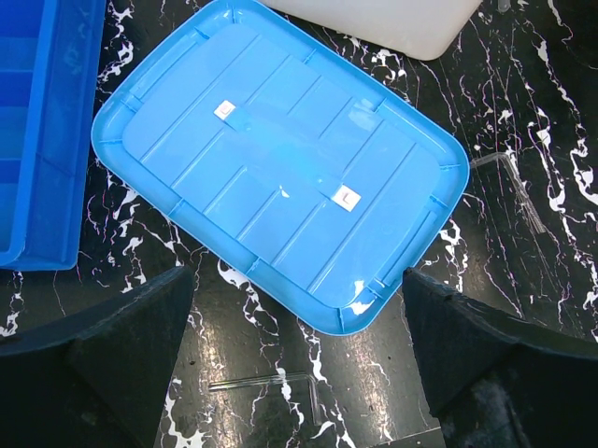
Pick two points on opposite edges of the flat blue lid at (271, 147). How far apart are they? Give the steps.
Real size ≈ 34.4 cm
Endpoints: (149, 55), (418, 259)
Size in pixels = √((418 − 149)² + (259 − 55)²) = 338 px
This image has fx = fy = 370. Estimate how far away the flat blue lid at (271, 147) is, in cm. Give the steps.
Depth = focal length × real size / size in pixels = 370 × 34.4 / 338 = 37.7 cm
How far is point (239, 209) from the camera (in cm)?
35.4
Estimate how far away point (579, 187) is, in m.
0.39
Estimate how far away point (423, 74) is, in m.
0.41
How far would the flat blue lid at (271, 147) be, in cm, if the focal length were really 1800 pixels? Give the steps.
Depth = focal length × real size / size in pixels = 1800 × 34.4 / 338 = 183.2 cm
